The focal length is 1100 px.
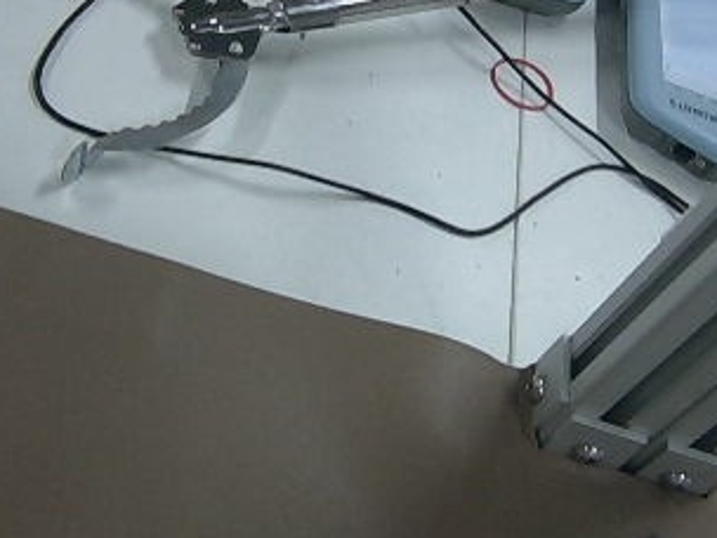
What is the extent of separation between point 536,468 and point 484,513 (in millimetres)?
26

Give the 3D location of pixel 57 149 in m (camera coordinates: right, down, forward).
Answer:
(-0.136, -0.054, 0.498)

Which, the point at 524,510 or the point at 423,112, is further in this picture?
the point at 423,112

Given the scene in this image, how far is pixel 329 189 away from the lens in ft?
1.774

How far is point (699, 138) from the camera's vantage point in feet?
2.030

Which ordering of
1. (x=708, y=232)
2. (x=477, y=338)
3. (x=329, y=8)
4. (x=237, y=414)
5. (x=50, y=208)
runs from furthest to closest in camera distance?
(x=329, y=8) > (x=477, y=338) > (x=50, y=208) > (x=237, y=414) > (x=708, y=232)

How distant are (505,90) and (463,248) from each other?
127 millimetres

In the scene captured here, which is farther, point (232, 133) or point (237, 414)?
point (232, 133)

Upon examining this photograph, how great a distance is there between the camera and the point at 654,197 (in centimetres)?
62.0

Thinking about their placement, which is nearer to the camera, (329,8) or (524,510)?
(524,510)

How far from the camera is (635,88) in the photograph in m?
0.626

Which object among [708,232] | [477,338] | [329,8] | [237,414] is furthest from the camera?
[329,8]

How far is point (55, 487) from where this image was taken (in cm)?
30.3

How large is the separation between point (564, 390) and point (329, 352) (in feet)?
0.248

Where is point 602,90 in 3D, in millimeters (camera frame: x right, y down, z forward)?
(149, -109, 660)

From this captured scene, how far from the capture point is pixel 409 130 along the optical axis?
0.584m

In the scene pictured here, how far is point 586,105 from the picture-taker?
647 millimetres

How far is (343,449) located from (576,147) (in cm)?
33.4

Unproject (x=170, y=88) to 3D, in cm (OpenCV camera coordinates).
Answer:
(-9.3, -9.0, 54.1)

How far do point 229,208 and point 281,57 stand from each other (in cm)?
11.1

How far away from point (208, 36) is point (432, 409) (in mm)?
262

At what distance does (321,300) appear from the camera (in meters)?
0.502

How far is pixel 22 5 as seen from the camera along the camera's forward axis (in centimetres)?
53.9
